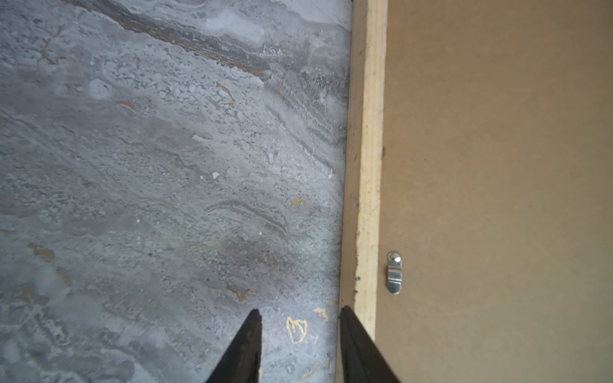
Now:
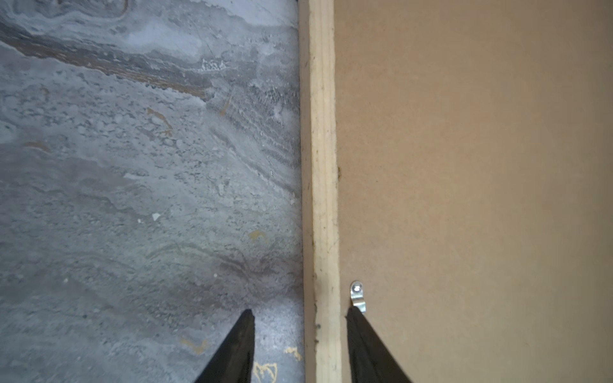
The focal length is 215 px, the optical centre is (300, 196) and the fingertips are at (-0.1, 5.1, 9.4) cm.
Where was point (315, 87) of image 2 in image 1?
[369, 72]
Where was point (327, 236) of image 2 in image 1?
[370, 200]
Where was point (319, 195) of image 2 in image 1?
[366, 164]
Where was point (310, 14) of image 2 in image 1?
[367, 11]
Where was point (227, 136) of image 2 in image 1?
[279, 112]
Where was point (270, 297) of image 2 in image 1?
[305, 259]
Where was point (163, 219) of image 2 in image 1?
[221, 178]
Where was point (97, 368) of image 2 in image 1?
[156, 301]
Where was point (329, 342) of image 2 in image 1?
[366, 294]
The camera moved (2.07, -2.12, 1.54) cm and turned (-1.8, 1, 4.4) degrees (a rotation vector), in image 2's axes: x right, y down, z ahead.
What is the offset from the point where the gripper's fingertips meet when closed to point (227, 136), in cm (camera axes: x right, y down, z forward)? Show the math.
In image 1: (279, 112)
Lens distortion: small
Corrected for the turn = (279, 112) rotated by (1.8, -1, -4.4) degrees = (268, 106)
Disparity in x = 268 - 227 = 41 px
Pixels from centre = 268 - 300 = -32 px
Depth = (focal length * move right - pixels from centre * move ahead) / disparity = (215 * 2.07 - (-32) * 1.54) / 41 = (445.05 - (-49.28)) / 41 = 494.33 / 41 = 12.1 cm
Right of the camera ≈ -4.1 cm
Down from the camera ≈ -3.1 cm
Offset = (right, down, depth) - fingertips = (-4.1, -3.1, 12.1) - (-0.1, 5.1, 9.4) = (-4.0, -8.2, 2.7) cm
Between the fingers? no
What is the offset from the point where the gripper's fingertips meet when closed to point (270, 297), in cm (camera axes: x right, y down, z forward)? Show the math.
In image 1: (305, 259)
Lens distortion: small
Corrected for the turn = (305, 259) rotated by (1.8, -1, -4.4) degrees = (306, 251)
Disparity in y = 251 - 297 = -46 px
Pixels from centre = 251 - 196 = 55 px
Depth = (focal length * move down - pixels from centre * move ahead) / disparity = (215 * (-2.12) - 55 * 1.54) / (-46) = (-455.8 - 84.7) / (-46) = -540.5 / (-46) = 11.8 cm
Right of the camera ≈ -1.6 cm
Down from the camera ≈ 5.2 cm
Offset = (right, down, depth) - fingertips = (-1.6, 5.2, 11.8) - (-0.1, 5.1, 9.4) = (-1.5, 0.1, 2.4) cm
Between the fingers? no
